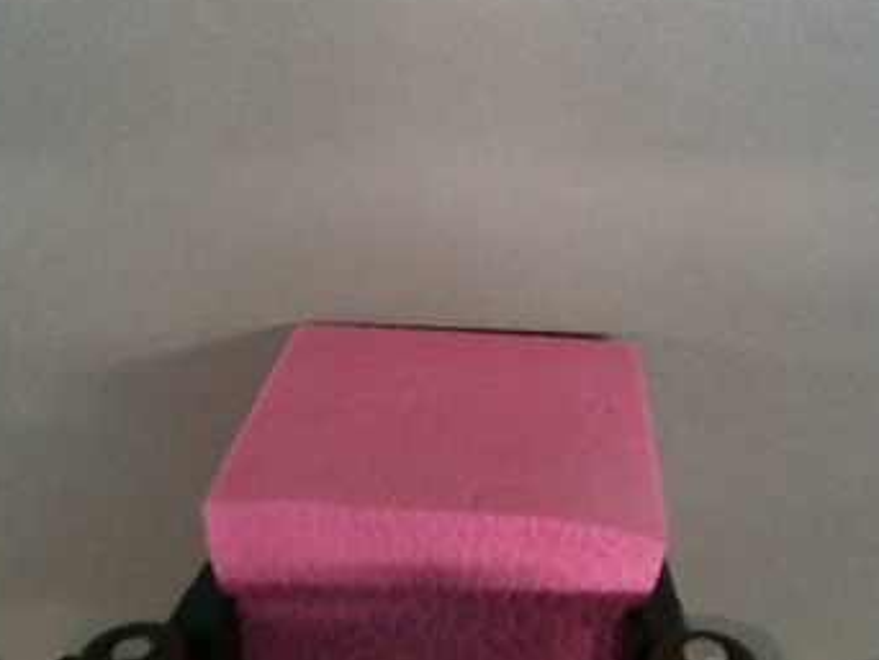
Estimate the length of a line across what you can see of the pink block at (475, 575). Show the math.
Real size: about 5.7 cm
Endpoints: (217, 575), (656, 575)
Apparent size = 656 - 217 = 439 px
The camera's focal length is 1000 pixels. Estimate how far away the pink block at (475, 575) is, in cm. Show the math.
Distance from the camera = focal length * real size / apparent size = 1000 * 5.7 / 439 = 13.0 cm
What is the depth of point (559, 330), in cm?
18.2
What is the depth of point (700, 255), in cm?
18.0
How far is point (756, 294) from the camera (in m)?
0.183
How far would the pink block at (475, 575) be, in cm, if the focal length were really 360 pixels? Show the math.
Distance from the camera = focal length * real size / apparent size = 360 * 5.7 / 439 = 4.7 cm
